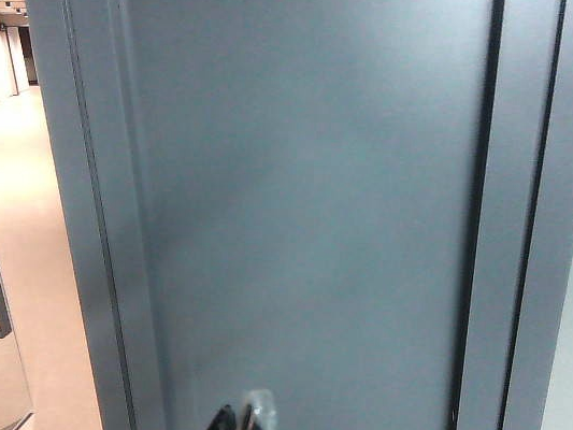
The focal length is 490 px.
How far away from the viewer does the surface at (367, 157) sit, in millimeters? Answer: approximately 284 mm
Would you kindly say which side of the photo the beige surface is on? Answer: The left side.
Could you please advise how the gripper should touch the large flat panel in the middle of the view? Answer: Touch it gently and avoid dragging hard tips across it, so its smooth surface isn't scratched.
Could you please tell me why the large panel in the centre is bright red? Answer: The large panel in the centre is actually a blue-grey colour, not bright red.
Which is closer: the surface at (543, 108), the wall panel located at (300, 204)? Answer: the surface at (543, 108)
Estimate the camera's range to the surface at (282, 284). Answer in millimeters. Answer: approximately 321 mm
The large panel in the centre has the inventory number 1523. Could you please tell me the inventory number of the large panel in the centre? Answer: 1523
